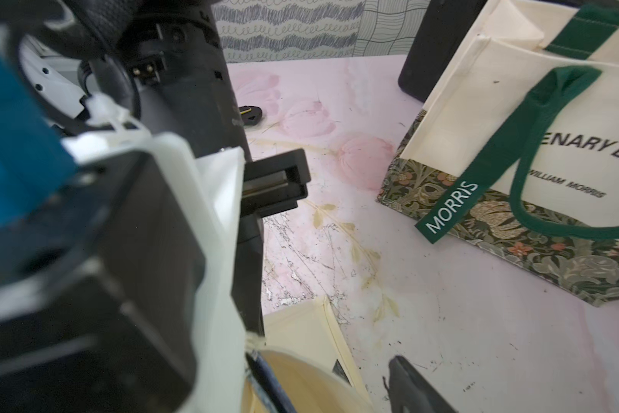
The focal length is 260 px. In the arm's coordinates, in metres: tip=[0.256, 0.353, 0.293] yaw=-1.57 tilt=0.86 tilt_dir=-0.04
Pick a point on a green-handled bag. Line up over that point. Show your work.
Green-handled bag: at (505, 119)
Going straight down, the gripper lands at: (280, 351)
Gap right in the picture ≈ 0.219 m
Gap up in the picture ≈ 0.207 m
Picture right, in the arm's axes = (cos(yaw), sin(yaw)) = (cos(-1.57), sin(-1.57)) = (0.001, -1.000)
Picture up, in the arm's axes = (-sin(yaw), cos(yaw)) = (1.000, 0.001)
Move = gap right * picture right + gap up * picture up = 0.219 * (0.001, -1.000) + 0.207 * (1.000, 0.001) = (0.207, -0.219) m
Goal = tip + move = (0.256, 0.353) + (0.207, -0.219) = (0.463, 0.134) m
Length of the move = sqrt(0.207^2 + (-0.219)^2) = 0.301 m
Already lined up (within 0.02 m)? 0.301 >= 0.02, so no
